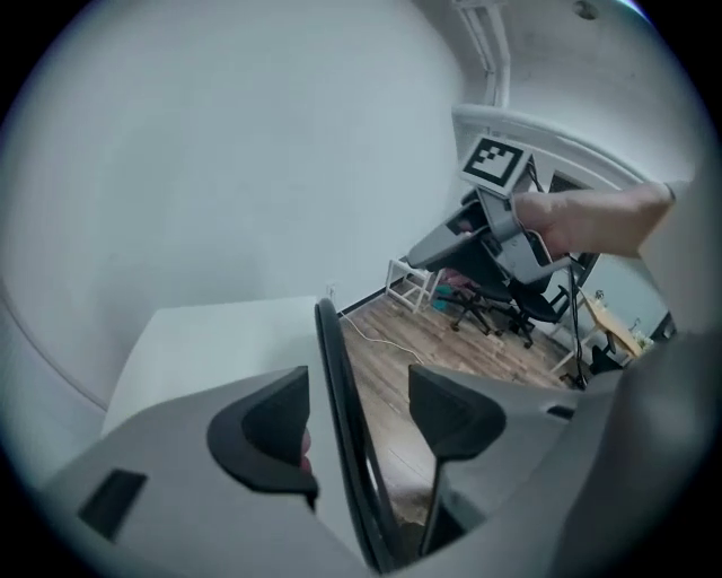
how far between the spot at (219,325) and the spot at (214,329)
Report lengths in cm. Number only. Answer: 1.6
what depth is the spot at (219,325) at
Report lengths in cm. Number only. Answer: 39.6
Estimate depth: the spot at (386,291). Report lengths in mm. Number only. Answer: 1855
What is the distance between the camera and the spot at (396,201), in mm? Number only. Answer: 1270
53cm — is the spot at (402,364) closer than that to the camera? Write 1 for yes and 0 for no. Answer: 0
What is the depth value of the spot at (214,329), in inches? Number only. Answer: 15.1
